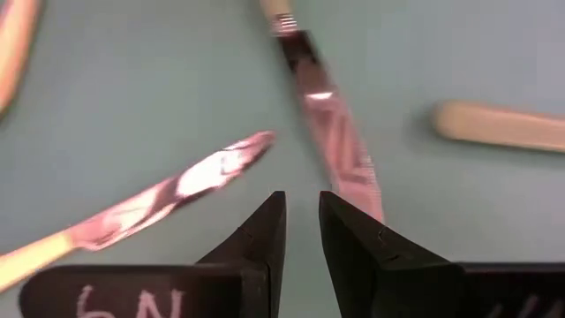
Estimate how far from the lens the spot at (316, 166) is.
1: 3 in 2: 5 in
2: 5 in
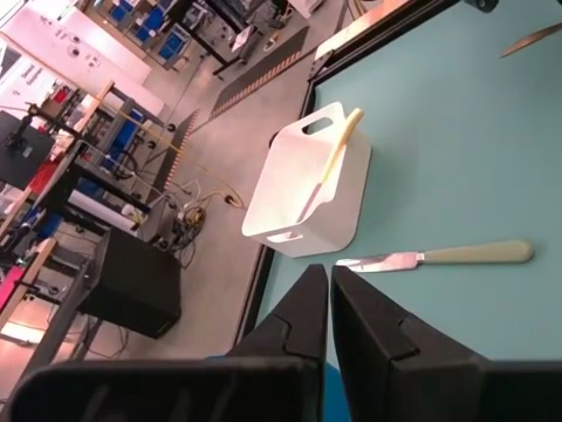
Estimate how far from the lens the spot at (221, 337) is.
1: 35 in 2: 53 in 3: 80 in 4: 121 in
3: 80 in
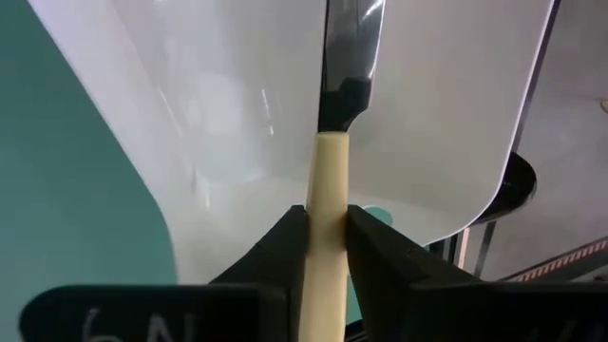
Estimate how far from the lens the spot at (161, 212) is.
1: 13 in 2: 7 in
2: 7 in
